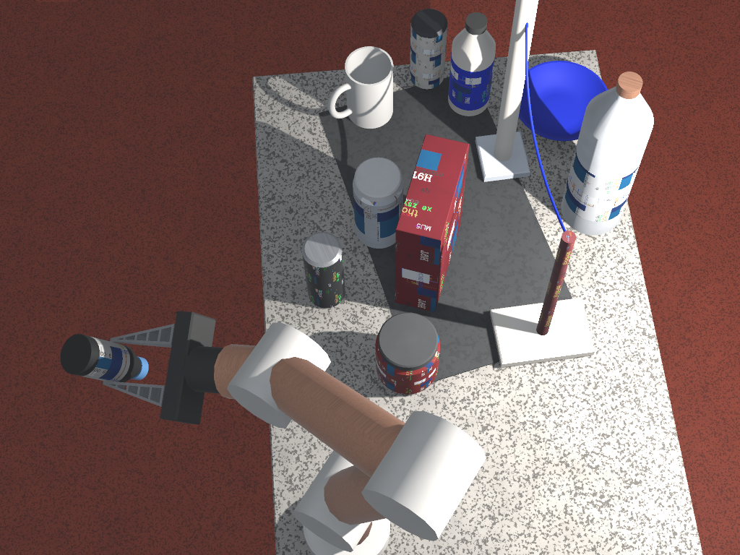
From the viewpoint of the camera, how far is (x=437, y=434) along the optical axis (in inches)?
42.92

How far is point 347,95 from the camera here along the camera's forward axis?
174.2cm

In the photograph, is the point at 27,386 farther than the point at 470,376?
Yes

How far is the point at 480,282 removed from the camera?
165.8 cm

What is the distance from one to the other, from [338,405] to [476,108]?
27.98 inches

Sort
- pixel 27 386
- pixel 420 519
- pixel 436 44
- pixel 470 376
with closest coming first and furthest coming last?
pixel 420 519 → pixel 470 376 → pixel 436 44 → pixel 27 386

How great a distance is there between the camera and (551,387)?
158.8 cm

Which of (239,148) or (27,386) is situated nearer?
(27,386)

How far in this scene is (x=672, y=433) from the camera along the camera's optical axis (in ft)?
5.11

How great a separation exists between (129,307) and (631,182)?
3.936ft

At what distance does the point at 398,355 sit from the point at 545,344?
22.3 centimetres

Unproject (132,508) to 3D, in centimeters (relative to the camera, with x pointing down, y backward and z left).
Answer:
(43.8, -222.6, 45.0)

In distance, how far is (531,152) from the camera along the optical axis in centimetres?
175.6

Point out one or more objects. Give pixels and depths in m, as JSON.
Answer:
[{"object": "can", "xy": [428, 48], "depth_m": 1.713}]

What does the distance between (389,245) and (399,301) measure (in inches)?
3.53

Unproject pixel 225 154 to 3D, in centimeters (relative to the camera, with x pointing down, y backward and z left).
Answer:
(-27.1, -257.9, 31.7)

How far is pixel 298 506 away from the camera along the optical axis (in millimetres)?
1355

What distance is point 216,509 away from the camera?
2222 mm
